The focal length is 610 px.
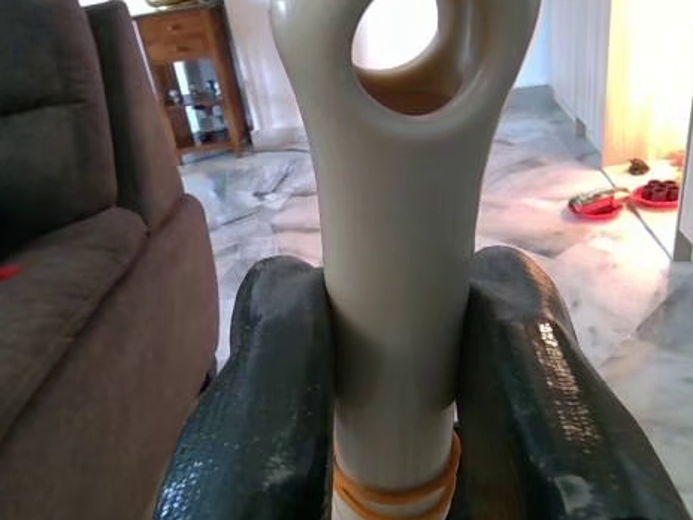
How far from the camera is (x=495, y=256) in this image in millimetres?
100

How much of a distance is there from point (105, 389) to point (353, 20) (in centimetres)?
89.9

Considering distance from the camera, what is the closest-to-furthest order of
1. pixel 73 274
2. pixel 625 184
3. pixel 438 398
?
pixel 438 398 < pixel 73 274 < pixel 625 184

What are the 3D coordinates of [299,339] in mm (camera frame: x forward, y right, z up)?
(74, -6, -10)

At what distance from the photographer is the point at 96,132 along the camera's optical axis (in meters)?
0.962

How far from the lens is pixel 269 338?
73 mm

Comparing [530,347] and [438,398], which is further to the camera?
[438,398]

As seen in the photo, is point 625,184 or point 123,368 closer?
point 123,368

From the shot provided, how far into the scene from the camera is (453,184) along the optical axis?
0.071 m

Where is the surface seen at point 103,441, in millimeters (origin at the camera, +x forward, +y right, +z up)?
(859, -341, -255)

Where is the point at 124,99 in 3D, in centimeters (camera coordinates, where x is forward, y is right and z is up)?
(103.5, -37.5, 27.2)

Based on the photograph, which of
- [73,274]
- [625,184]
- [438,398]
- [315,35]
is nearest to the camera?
[315,35]

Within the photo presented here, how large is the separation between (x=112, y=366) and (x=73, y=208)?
25.8cm

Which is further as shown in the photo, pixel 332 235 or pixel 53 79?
pixel 53 79

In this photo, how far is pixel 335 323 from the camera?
0.087 meters

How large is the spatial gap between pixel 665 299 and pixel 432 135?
1.543m

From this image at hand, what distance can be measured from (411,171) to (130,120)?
1.068 metres

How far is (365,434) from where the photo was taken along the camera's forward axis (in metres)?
0.097

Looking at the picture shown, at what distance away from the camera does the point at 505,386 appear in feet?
0.225

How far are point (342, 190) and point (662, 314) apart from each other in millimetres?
1487

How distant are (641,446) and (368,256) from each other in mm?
37

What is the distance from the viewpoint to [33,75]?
908 millimetres

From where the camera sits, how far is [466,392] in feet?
0.280
